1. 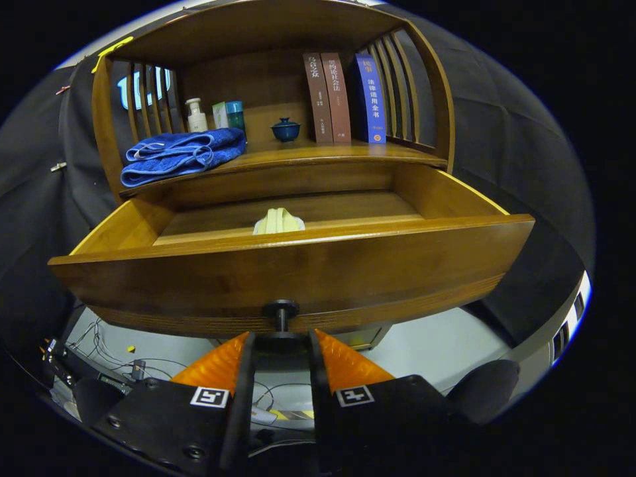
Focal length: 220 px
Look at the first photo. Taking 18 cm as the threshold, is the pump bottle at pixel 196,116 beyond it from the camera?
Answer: Yes
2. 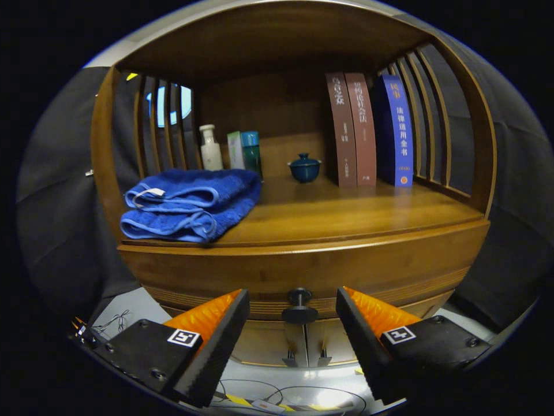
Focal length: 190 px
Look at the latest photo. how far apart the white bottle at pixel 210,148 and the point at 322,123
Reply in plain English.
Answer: Going straight from the white bottle at pixel 210,148 to the point at 322,123 covers 28.0 cm.
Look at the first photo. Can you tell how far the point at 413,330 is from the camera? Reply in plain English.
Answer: Looking through the camera, the point at 413,330 is about 39.9 cm away.
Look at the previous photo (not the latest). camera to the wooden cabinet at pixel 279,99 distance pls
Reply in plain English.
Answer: The depth of the wooden cabinet at pixel 279,99 is 45.8 cm.
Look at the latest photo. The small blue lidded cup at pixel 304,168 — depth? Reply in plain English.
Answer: The camera sees the small blue lidded cup at pixel 304,168 at a depth of 36.6 cm.
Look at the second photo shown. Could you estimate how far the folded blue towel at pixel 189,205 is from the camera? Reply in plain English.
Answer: From the lens, the folded blue towel at pixel 189,205 is about 20.1 cm away.
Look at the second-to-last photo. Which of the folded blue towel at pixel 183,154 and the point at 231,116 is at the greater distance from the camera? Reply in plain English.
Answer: Between the folded blue towel at pixel 183,154 and the point at 231,116, the greater distance from the camera belongs to the point at 231,116.
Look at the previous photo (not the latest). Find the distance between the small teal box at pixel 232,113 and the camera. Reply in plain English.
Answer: From the lens, the small teal box at pixel 232,113 is about 37.7 cm away.
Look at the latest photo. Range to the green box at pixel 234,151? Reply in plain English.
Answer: The camera is separated from the green box at pixel 234,151 by 39.3 cm.
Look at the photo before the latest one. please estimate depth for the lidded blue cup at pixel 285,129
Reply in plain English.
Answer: The distance between the lens and the lidded blue cup at pixel 285,129 is 41.6 cm.
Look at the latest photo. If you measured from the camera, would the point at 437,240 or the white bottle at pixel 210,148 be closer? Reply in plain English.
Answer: The nearer to the camera, of the point at 437,240 and the white bottle at pixel 210,148, is the point at 437,240.
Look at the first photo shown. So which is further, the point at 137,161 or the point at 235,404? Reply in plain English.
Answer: Seen from the camera, of the point at 137,161 and the point at 235,404 the further one is the point at 137,161.
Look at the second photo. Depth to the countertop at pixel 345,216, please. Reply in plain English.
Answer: The range from the camera to the countertop at pixel 345,216 is 21.1 cm.
